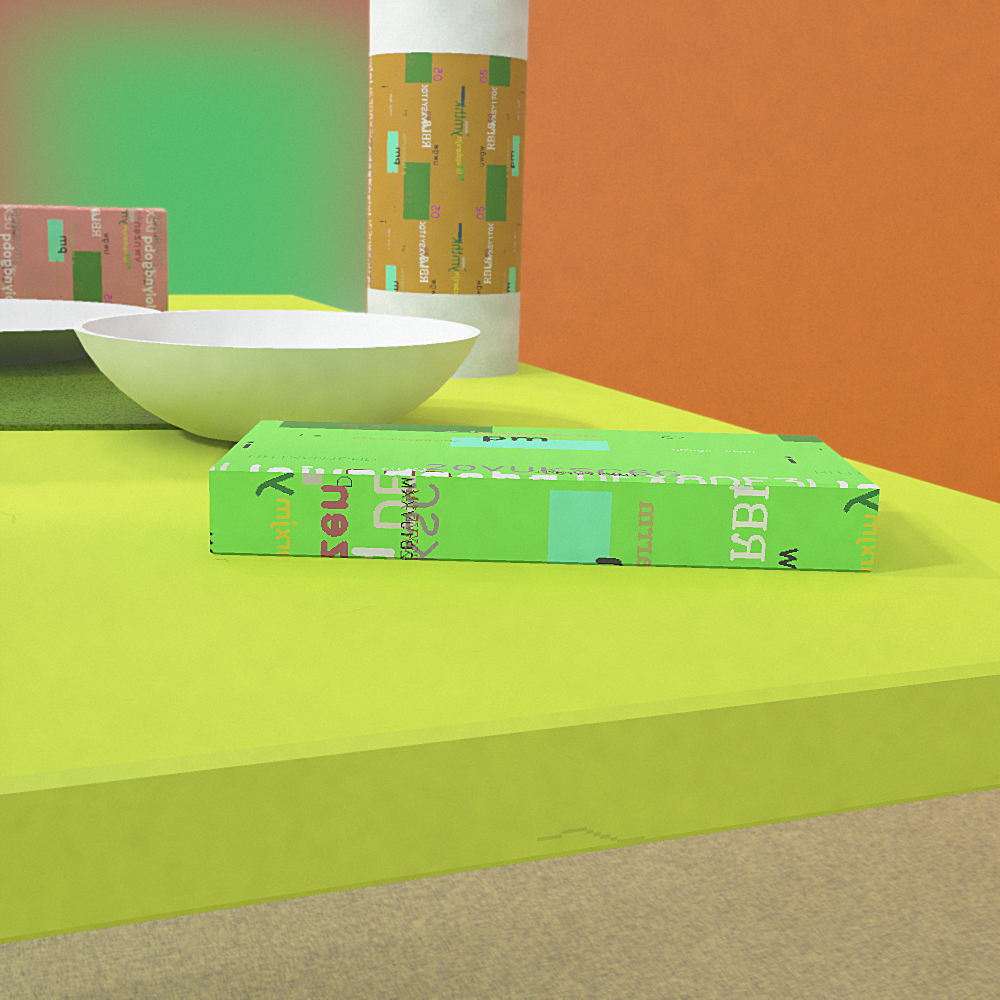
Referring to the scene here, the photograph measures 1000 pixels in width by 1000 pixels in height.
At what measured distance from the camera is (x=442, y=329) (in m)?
0.578

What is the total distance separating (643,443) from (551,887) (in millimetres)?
1599

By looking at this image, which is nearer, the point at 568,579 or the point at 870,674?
the point at 870,674

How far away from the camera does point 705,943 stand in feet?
5.905

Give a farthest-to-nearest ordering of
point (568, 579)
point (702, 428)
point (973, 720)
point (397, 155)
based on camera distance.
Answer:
point (397, 155)
point (702, 428)
point (568, 579)
point (973, 720)

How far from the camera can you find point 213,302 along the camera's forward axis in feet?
3.700

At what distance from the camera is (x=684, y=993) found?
1686 millimetres

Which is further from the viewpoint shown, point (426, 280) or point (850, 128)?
point (850, 128)

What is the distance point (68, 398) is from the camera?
60.8 cm

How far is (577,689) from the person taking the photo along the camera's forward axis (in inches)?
11.00

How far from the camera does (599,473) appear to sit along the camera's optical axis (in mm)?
372

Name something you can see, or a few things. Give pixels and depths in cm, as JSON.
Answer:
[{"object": "bowl", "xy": [275, 376], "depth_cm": 48.0}]

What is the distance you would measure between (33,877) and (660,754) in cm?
11.0

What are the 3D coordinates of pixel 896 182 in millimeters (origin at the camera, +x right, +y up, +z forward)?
(983, 787, 3746)

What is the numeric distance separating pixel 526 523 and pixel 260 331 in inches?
10.53

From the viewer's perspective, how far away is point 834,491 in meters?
0.367

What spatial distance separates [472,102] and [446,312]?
0.097m

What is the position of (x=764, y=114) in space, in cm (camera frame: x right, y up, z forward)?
(71.6, 104.4, 409.1)
